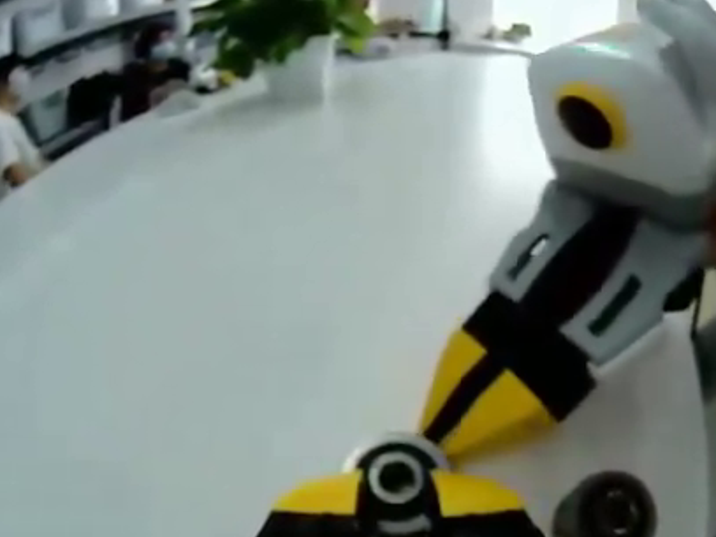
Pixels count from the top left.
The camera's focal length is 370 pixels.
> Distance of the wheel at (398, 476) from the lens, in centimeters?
It's 11.8 cm away.
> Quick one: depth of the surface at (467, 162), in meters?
About 0.377 m.
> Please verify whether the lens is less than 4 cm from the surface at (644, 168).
no
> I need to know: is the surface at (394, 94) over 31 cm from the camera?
yes
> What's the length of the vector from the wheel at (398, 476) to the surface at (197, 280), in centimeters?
They're about 19.2 cm apart.
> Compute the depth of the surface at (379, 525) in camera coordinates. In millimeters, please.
Close to 102 mm.
